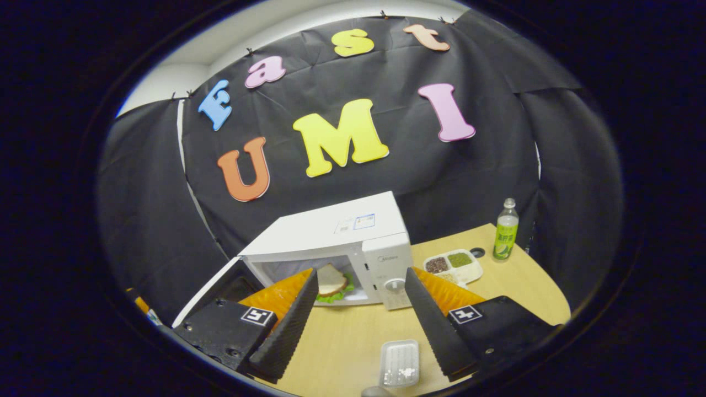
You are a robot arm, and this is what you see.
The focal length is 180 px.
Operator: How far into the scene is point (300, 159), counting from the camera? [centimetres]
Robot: 70.8
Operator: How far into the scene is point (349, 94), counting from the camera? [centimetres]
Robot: 60.6
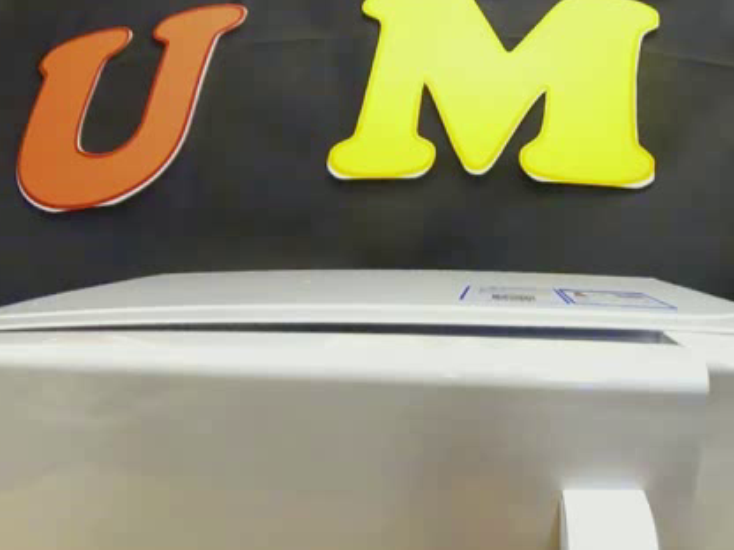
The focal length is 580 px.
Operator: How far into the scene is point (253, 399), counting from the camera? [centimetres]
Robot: 13.2
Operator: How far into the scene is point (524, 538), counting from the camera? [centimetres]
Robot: 11.2
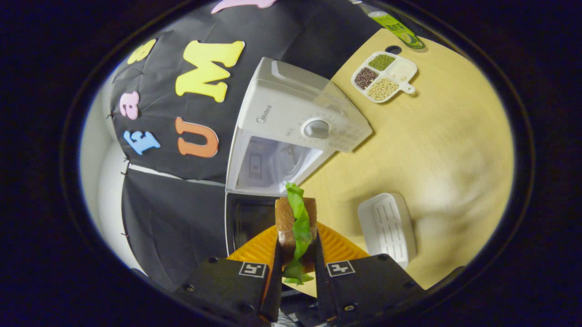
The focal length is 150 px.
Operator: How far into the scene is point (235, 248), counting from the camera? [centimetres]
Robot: 32.3
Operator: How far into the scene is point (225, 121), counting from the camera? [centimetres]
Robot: 67.0
